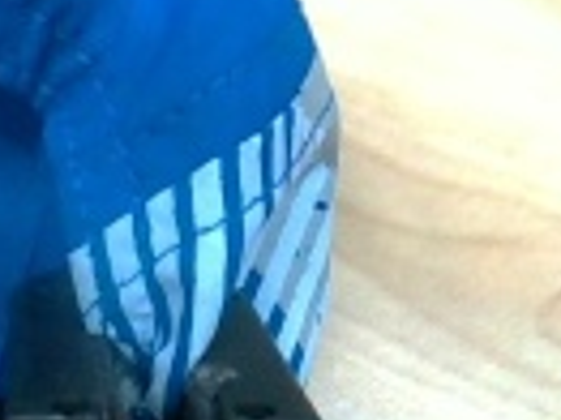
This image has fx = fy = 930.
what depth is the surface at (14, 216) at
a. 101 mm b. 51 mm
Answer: a
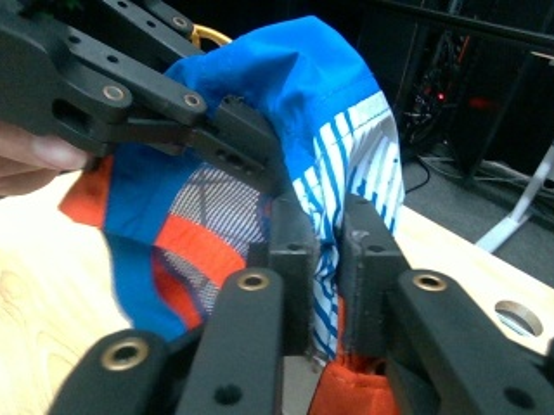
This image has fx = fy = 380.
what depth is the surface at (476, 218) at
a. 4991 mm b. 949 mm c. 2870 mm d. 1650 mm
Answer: d
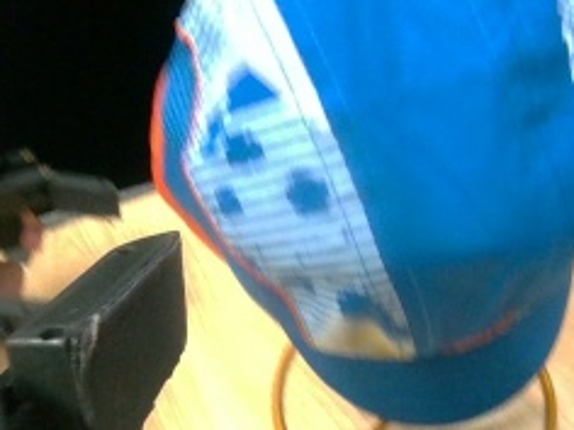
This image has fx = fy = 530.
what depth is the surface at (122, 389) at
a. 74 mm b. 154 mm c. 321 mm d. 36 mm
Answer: a
